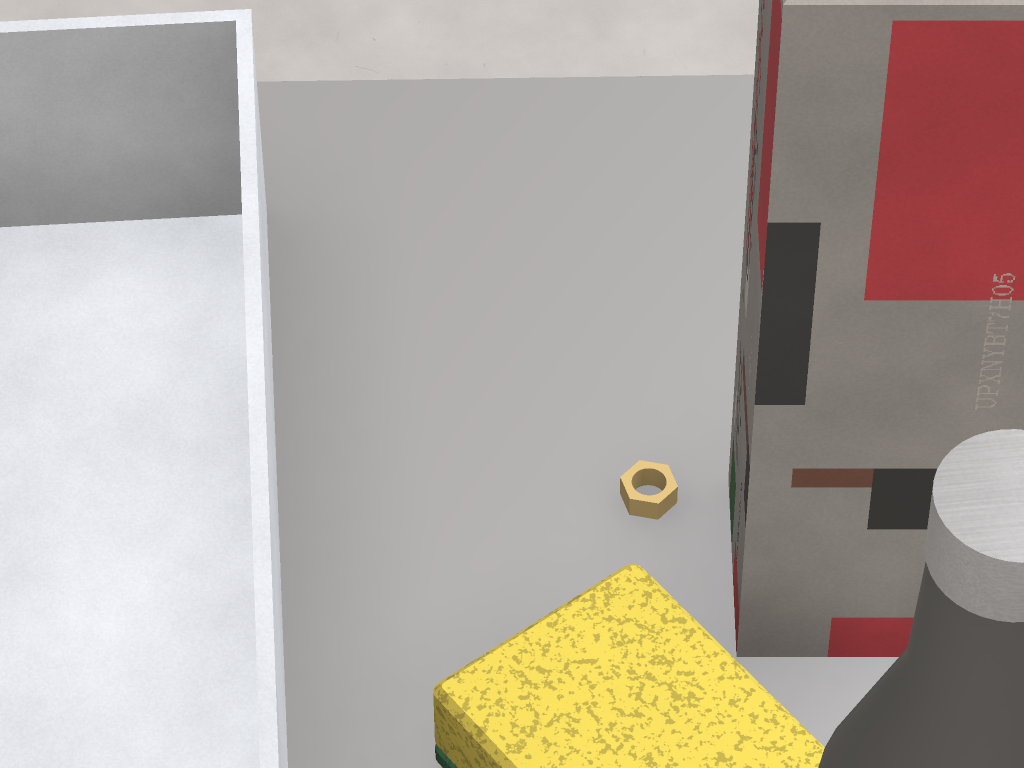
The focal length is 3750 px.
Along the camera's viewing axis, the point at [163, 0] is 2179 mm out.
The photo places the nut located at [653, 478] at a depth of 951 mm.
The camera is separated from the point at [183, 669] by 912 mm.
